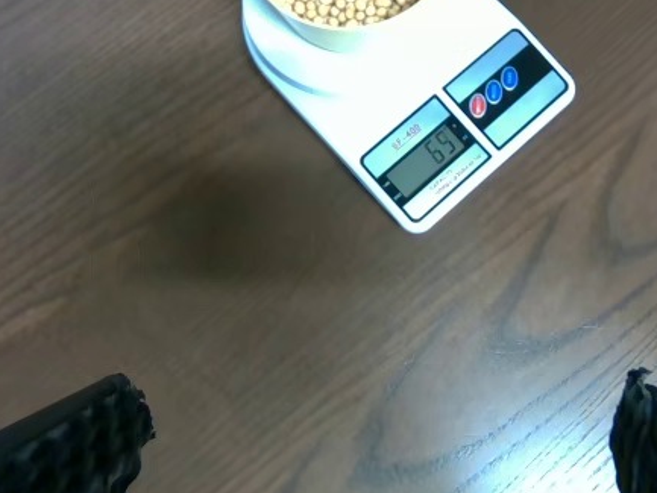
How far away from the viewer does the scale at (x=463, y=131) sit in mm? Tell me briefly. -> The scale at (x=463, y=131) sits 312 millimetres from the camera.
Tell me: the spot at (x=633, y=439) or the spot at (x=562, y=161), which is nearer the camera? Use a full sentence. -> From the camera's viewpoint, the closer of the spot at (x=633, y=439) and the spot at (x=562, y=161) is the spot at (x=633, y=439).
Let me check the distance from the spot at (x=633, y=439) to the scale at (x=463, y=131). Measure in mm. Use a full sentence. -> Taking depth into account, the spot at (x=633, y=439) and the scale at (x=463, y=131) are 256 millimetres apart.
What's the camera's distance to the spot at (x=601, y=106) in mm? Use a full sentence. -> The camera's distance to the spot at (x=601, y=106) comes out to 321 millimetres.
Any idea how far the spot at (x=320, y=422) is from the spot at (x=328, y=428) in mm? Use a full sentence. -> Measured in 3D, the distance from the spot at (x=320, y=422) to the spot at (x=328, y=428) is 6 millimetres.
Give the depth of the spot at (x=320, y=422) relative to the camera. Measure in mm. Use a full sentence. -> Relative to the camera, the spot at (x=320, y=422) sits at a depth of 310 millimetres.
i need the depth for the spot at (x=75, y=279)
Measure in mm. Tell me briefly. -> The spot at (x=75, y=279) is at a depth of 348 millimetres.
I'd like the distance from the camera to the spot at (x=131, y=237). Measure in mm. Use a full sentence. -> Looking through the camera, the spot at (x=131, y=237) is about 348 millimetres away.
